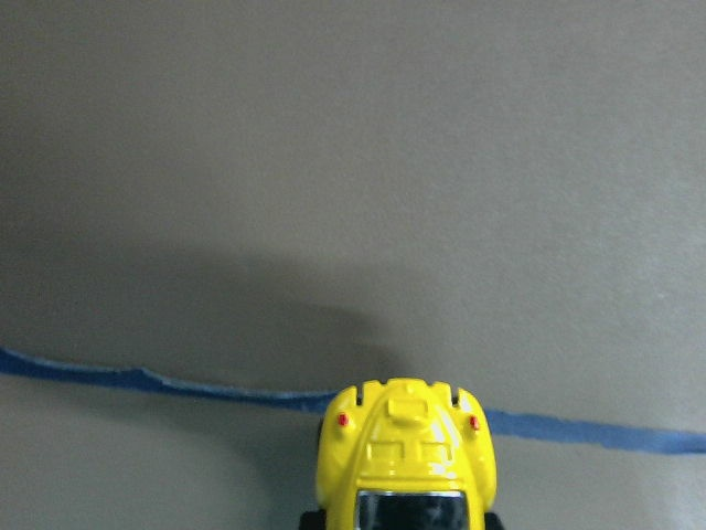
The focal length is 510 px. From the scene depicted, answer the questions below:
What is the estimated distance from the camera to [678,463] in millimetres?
179

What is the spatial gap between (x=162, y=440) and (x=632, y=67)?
188 millimetres

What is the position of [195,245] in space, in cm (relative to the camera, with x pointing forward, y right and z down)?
(15.6, -4.9, -0.5)

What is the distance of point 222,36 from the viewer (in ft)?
0.455

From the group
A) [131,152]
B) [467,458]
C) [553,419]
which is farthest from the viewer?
[553,419]

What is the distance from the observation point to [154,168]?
150mm

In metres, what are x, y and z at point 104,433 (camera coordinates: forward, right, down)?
(0.177, -0.087, 0.059)

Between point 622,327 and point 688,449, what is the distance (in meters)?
0.056

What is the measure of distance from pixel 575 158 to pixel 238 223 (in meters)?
0.101

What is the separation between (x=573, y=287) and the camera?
0.159m

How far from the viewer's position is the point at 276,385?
16.9cm

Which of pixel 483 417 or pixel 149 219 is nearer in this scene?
pixel 483 417

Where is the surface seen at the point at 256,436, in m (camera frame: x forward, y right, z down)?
(0.176, -0.034, 0.060)

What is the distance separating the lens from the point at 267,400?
17.1 centimetres

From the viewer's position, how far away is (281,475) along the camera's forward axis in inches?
7.11

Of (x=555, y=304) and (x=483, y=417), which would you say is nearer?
(x=483, y=417)

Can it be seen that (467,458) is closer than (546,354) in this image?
Yes

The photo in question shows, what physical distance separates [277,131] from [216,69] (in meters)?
0.023

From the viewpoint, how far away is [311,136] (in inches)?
5.75

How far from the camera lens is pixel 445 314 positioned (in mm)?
162

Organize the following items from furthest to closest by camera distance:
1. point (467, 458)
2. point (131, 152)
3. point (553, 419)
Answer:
point (553, 419), point (131, 152), point (467, 458)

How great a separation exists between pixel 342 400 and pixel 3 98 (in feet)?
0.418

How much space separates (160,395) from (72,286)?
4.6cm
